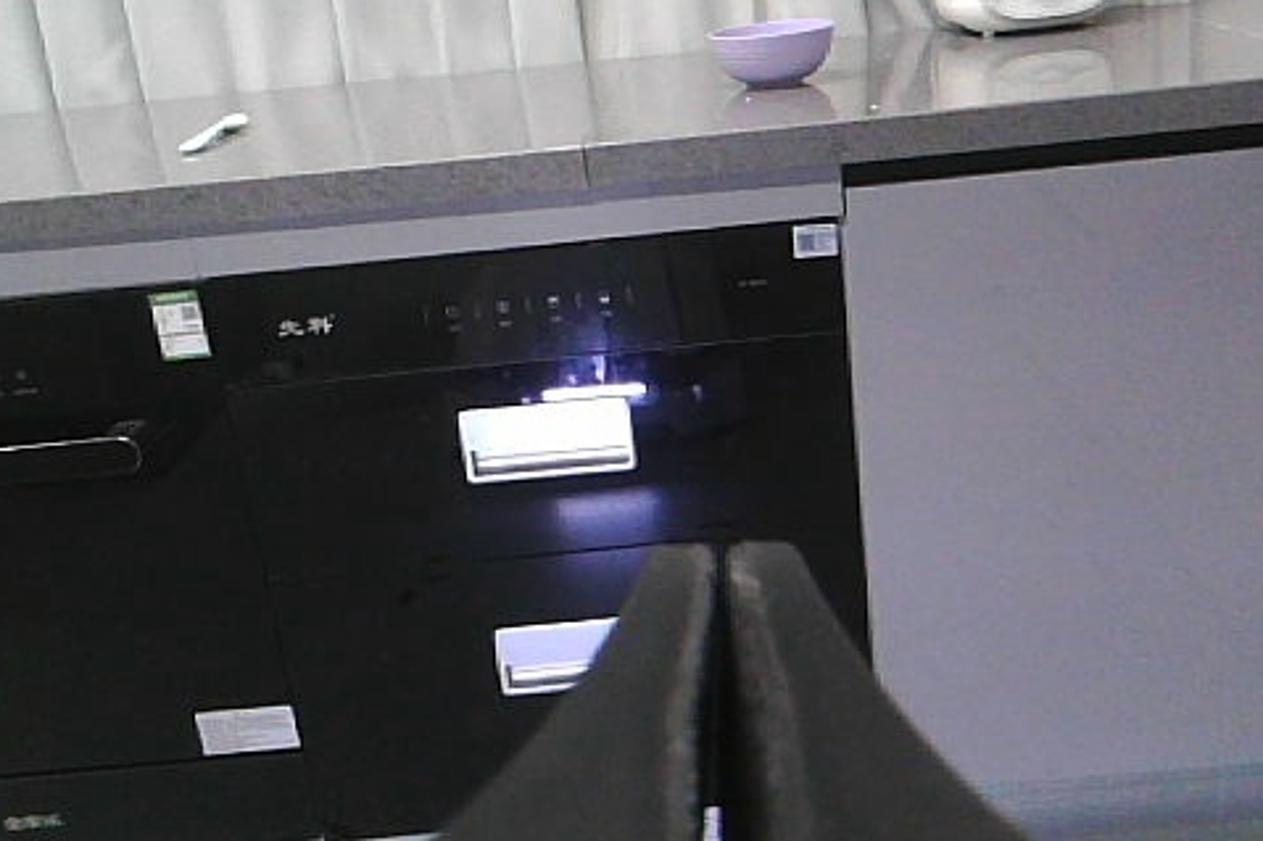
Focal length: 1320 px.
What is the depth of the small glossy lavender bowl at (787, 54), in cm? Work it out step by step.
True size ≈ 11.7 cm
Opposite edges: (715, 54), (829, 54)
Size in the image = 829 - 715 = 114 px
Distance = focal length × true size / size in the image = 1320 × 11.7 / 114 = 135.5 cm
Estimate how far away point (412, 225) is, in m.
1.200
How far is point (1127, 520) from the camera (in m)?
1.305
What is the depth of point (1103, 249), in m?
1.211
